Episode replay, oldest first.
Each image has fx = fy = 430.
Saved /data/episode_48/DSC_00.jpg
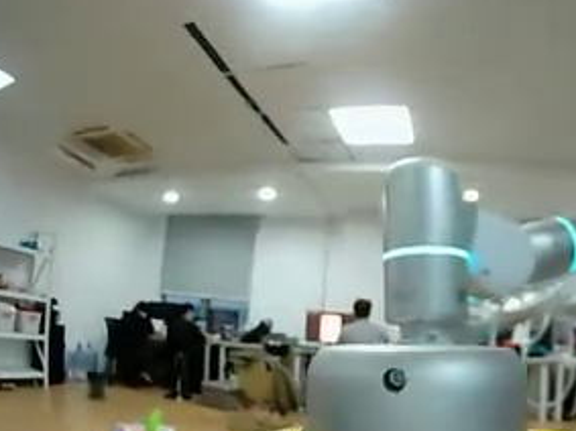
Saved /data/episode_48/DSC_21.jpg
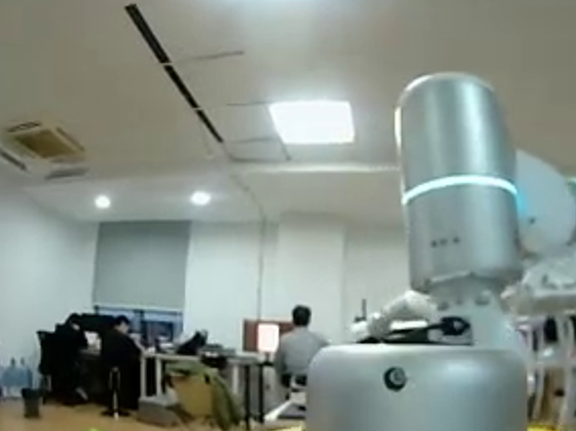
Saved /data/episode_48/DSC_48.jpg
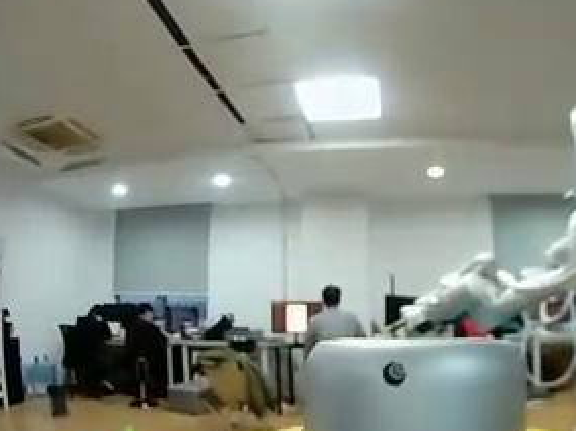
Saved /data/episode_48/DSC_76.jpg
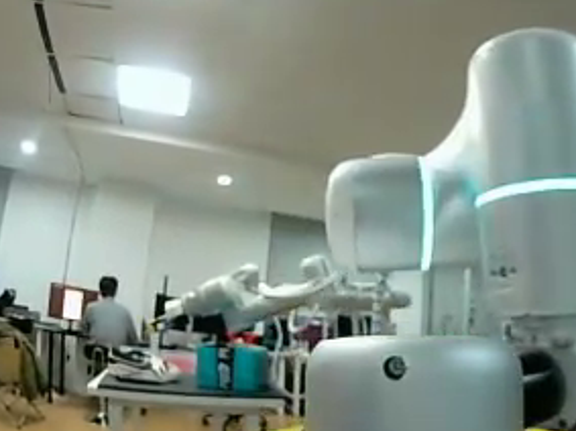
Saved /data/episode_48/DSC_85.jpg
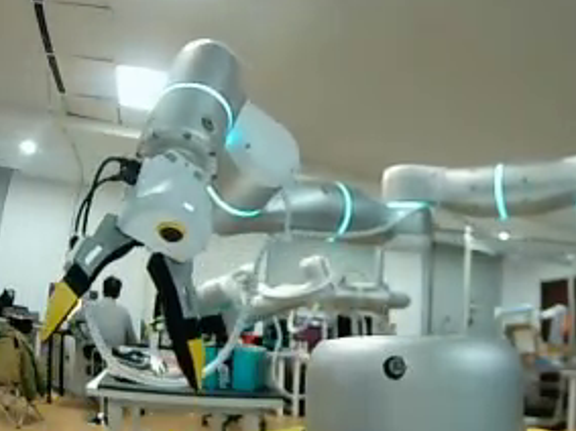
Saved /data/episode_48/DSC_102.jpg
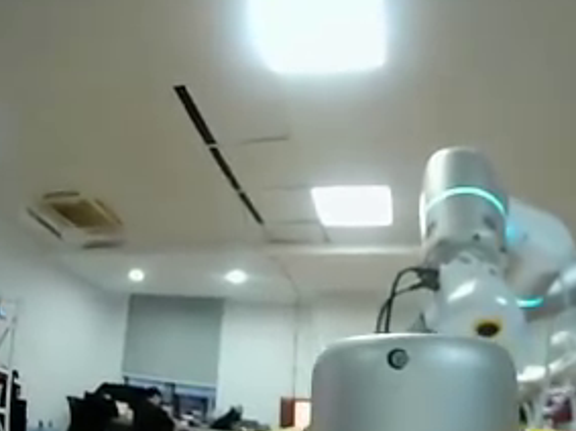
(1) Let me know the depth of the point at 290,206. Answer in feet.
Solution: 11.7 feet
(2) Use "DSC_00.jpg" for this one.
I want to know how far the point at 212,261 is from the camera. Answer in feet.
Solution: 19.1 feet
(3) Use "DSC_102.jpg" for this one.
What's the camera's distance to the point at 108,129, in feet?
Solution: 9.2 feet
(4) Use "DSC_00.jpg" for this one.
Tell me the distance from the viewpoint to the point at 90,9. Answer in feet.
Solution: 7.3 feet
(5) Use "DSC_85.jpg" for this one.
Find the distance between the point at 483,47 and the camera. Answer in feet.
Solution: 7.3 feet
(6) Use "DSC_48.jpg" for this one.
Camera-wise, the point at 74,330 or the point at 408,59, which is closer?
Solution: the point at 408,59
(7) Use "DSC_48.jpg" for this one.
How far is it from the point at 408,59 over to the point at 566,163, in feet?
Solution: 8.0 feet
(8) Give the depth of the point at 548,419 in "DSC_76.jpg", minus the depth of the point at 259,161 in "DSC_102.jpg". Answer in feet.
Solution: -9.4 feet
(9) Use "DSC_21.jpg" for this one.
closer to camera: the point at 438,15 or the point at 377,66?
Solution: the point at 438,15
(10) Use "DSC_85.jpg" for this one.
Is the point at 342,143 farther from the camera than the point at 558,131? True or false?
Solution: true
